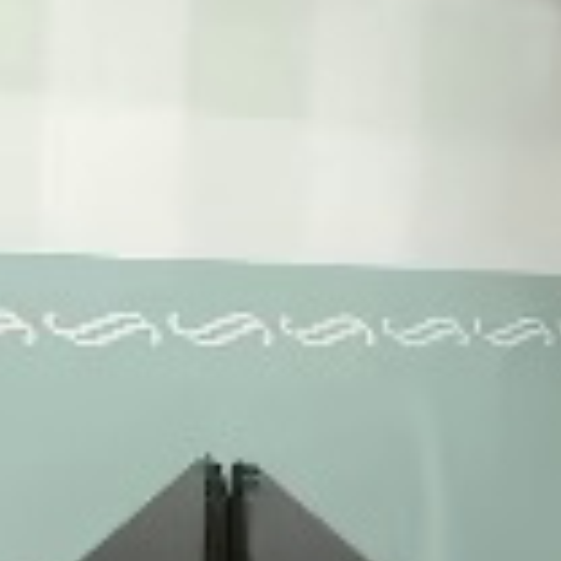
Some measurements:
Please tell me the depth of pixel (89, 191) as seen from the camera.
32.5 centimetres
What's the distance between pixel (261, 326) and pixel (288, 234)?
2.6 centimetres
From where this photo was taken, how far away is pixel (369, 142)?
36.8 centimetres
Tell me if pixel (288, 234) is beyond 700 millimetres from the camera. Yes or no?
no
